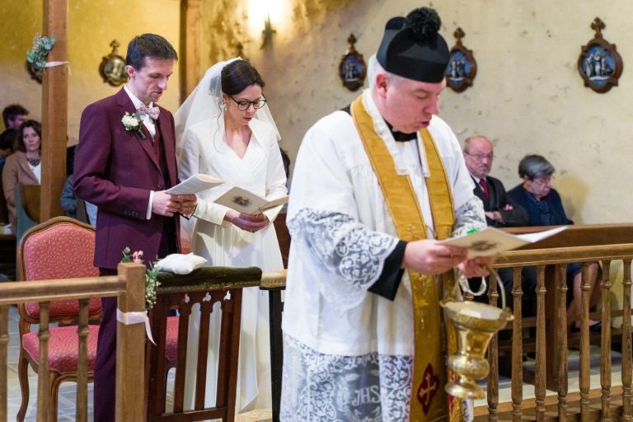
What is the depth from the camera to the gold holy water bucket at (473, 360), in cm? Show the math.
Edges: (478, 302), (478, 399)
Real size across the view ≈ 27.6 cm
Size in the image = 399 - 302 = 97 px
Focal length ≈ 900 px
Depth = focal length · real size / size in the image = 900 · 27.6 / 97 = 256.1 cm
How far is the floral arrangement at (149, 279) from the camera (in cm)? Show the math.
Edges: (125, 247), (155, 305)
Real size across the view ≈ 23.4 cm
Size in the image = √((155 - 125)² + (305 - 247)²) = 65 px
Depth = focal length · real size / size in the image = 900 · 23.4 / 65 = 324.0 cm
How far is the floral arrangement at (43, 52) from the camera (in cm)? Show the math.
Edges: (49, 36), (35, 68)
Real size across the view ≈ 21.8 cm
Size in the image = √((49 - 35)² + (68 - 36)²) = 35 px
Depth = focal length · real size / size in the image = 900 · 21.8 / 35 = 560.6 cm
